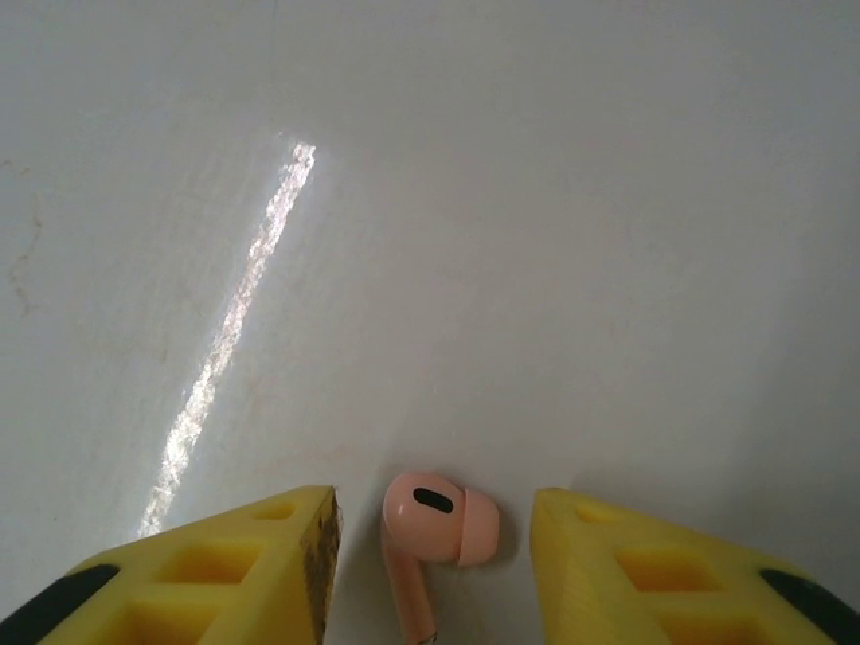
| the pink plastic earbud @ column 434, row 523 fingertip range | 2 millimetres |
